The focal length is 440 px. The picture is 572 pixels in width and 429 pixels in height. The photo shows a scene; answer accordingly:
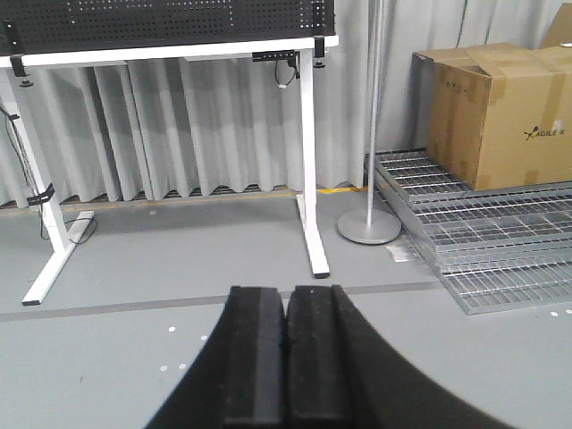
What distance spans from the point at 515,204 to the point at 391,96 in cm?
81.6

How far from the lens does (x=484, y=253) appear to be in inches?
62.88

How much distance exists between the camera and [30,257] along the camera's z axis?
186.4cm

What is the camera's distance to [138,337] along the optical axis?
1.427 metres

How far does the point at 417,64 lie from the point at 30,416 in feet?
6.843

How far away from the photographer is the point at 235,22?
4.265ft

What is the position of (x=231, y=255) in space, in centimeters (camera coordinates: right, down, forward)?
(-22.0, 22.5, 181.3)

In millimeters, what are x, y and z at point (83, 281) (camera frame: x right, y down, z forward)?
(-773, 310, 1708)

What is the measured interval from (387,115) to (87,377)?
5.835 feet

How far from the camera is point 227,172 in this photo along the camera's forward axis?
2.262 meters

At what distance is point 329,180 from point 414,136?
0.535m

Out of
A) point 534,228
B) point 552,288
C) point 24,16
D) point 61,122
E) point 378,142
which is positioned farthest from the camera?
point 378,142

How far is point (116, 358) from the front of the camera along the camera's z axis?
4.437ft

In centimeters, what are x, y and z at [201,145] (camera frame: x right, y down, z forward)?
(-40.7, -26.6, 214.1)

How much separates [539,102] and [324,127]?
0.917 m

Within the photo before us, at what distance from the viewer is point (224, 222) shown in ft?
6.775

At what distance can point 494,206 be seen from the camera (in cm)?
178.2

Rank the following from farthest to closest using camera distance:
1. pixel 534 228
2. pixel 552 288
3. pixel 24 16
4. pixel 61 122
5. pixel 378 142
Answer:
pixel 378 142 > pixel 61 122 > pixel 534 228 > pixel 552 288 > pixel 24 16

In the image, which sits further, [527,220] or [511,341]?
[527,220]

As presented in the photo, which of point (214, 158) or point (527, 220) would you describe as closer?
point (527, 220)

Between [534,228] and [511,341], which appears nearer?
[511,341]

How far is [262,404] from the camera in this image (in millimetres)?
78

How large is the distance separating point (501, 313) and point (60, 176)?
2.030 metres
